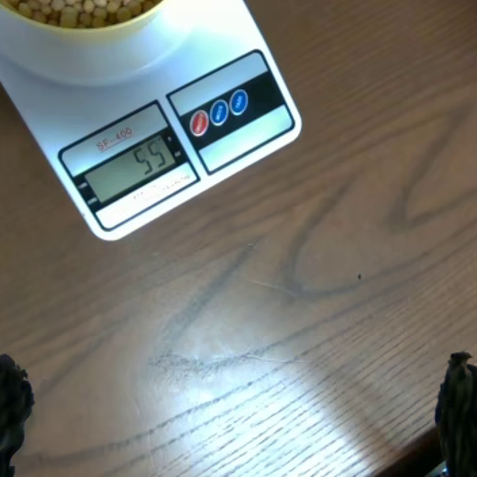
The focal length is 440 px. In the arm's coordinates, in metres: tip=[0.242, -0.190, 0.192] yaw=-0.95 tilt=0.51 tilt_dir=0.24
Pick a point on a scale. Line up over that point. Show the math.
Scale: pixel (148, 136)
Where the gripper would land: (174, 288)
Error right in the image ≈ -0.019 m
Error up in the image ≈ 0.096 m
Image right, in the arm's axes = (cos(yaw), sin(yaw)) = (cos(-0.95), sin(-0.95)) = (0.582, -0.813)
Image up, in the arm's axes = (-sin(yaw), cos(yaw)) = (0.813, 0.582)
Move = error right × image right + error up × image up = -0.019 × (0.582, -0.813) + 0.096 × (0.813, 0.582) = (0.067, 0.071) m
New position = tip + move = (0.242, -0.190) + (0.067, 0.071) = (0.309, -0.119) m
Distance to move = √(0.067² + 0.071²) = 0.098 m
Lined up before moving (within 0.02 m)? 0.098 ≥ 0.02, so no
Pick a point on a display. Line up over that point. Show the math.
Display: pixel (142, 163)
Where the gripper would land: (174, 288)
Error right in the image ≈ -0.022 m
Error up in the image ≈ 0.080 m
Image right, in the arm's axes = (cos(yaw), sin(yaw)) = (cos(-0.95), sin(-0.95)) = (0.582, -0.813)
Image up, in the arm's axes = (-sin(yaw), cos(yaw)) = (0.813, 0.582)
Move = error right × image right + error up × image up = -0.022 × (0.582, -0.813) + 0.080 × (0.813, 0.582) = (0.052, 0.064) m
New position = tip + move = (0.242, -0.190) + (0.052, 0.064) = (0.294, -0.126) m
Distance to move = √(0.052² + 0.064²) = 0.082 m
Lined up before moving (within 0.02 m)? 0.082 ≥ 0.02, so no
